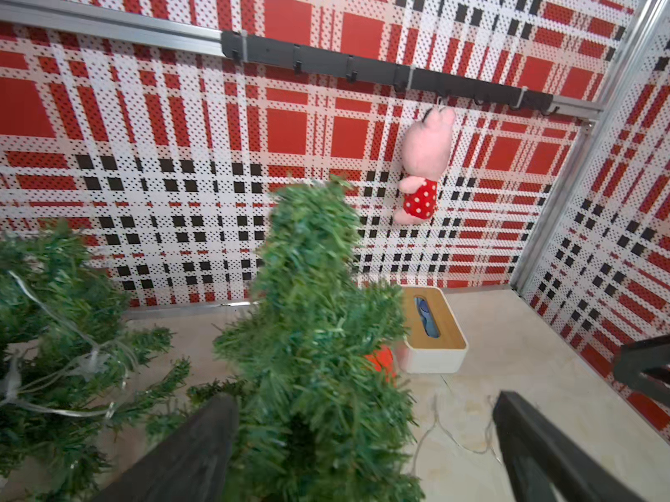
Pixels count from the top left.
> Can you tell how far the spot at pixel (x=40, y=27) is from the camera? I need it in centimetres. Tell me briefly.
Depth: 39.3 cm.
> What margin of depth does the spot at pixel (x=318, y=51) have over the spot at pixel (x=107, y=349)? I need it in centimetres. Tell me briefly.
Around 14.2 cm, I think.
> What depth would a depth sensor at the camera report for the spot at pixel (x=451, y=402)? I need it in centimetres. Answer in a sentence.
That's 47.8 cm.
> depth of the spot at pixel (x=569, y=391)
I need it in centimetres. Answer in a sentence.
I'd estimate 50.6 cm.
